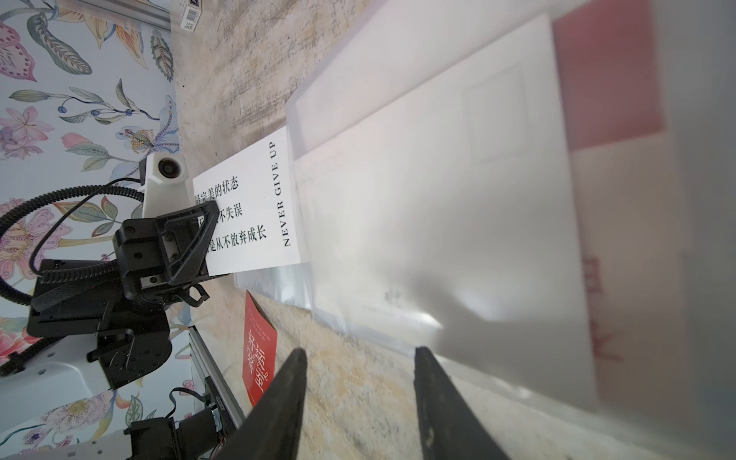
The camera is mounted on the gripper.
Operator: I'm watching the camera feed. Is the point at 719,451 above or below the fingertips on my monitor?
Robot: below
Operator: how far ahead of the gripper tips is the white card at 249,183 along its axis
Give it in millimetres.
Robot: around 130mm
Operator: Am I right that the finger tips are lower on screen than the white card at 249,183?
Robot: yep
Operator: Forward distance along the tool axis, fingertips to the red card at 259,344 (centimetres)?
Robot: around 16cm
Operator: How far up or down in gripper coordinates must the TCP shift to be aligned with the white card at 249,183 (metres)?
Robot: up by 0.02m
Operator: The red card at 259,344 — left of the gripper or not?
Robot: yep
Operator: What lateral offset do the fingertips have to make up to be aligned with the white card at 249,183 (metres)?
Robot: left by 0.09m
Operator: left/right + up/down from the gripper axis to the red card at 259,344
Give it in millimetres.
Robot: left by 125mm, down by 180mm
